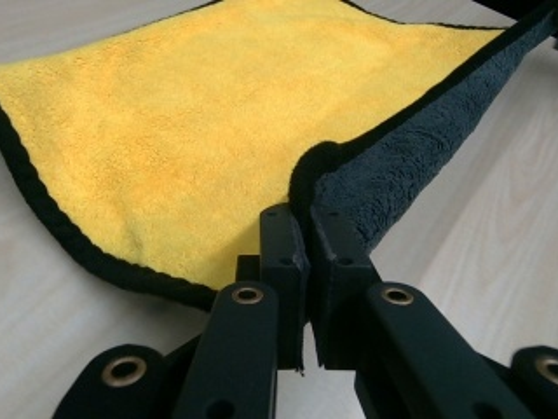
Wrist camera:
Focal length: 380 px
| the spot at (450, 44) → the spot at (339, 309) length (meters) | 0.358 |
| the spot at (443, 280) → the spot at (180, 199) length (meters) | 0.144 |
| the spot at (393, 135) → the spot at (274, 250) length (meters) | 0.131 |
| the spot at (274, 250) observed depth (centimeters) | 8.7 |
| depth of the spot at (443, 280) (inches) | 8.0 |
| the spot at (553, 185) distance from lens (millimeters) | 278 |
